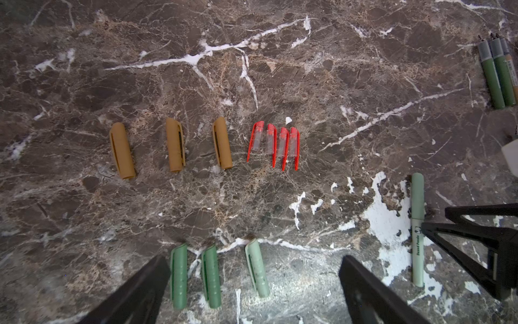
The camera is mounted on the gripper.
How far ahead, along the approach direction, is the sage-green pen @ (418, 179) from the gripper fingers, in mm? Close to 150 millimeters.
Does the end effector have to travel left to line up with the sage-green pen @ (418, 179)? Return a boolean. false
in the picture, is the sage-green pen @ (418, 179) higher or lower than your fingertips In the picture, the sage-green pen @ (418, 179) appears higher than the fingertips.
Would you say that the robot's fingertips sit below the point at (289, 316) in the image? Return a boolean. False.
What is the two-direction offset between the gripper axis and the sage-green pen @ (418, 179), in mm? It's 233 millimeters to the right and 45 millimeters down.
